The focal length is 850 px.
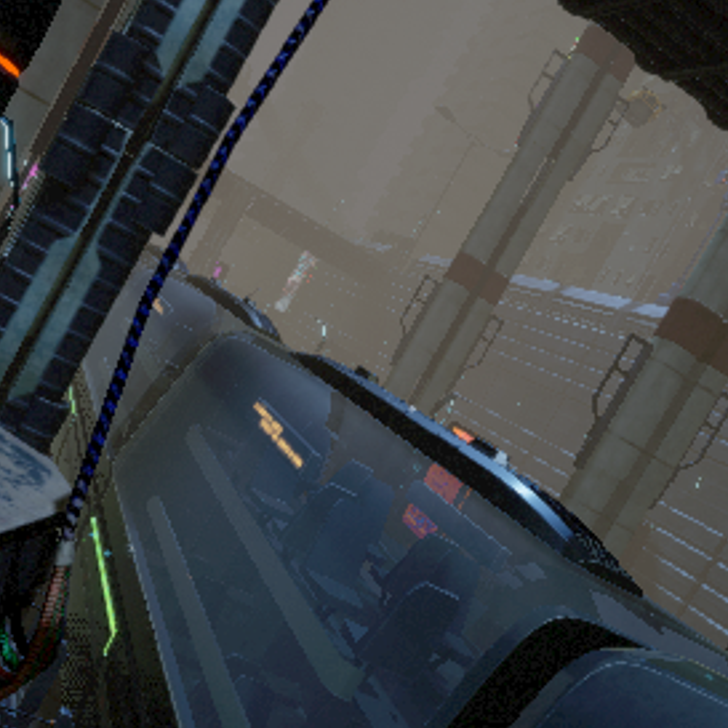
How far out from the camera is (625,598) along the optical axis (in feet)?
118

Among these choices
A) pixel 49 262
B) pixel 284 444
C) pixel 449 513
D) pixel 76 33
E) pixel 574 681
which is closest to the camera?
pixel 574 681

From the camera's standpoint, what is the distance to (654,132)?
6911cm

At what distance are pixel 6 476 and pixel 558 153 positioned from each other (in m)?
32.0

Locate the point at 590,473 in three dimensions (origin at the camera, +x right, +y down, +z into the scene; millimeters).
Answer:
(5218, 2587, 21623)

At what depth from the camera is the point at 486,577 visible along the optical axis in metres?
34.9

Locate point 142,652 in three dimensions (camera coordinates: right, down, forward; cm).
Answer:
(-218, 279, 812)

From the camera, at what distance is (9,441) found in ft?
3.81

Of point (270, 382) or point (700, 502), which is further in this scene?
point (700, 502)

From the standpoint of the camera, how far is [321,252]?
65.4m

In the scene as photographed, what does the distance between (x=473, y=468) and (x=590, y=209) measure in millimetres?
72003

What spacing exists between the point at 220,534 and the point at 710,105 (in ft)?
28.5

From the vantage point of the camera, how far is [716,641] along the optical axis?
104ft

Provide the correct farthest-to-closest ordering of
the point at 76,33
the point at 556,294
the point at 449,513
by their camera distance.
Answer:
the point at 556,294 → the point at 76,33 → the point at 449,513

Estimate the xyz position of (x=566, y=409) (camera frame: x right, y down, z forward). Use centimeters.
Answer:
(947, 215, 4374)

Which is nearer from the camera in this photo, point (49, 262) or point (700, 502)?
point (49, 262)

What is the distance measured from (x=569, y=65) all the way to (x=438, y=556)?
2662cm

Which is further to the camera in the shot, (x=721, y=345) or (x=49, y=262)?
(x=721, y=345)

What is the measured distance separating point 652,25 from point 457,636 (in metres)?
7.08

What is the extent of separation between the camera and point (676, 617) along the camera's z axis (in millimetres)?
33518

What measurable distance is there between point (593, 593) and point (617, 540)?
1.45 metres

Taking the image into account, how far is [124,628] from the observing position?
28.7 ft

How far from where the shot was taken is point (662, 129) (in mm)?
75098
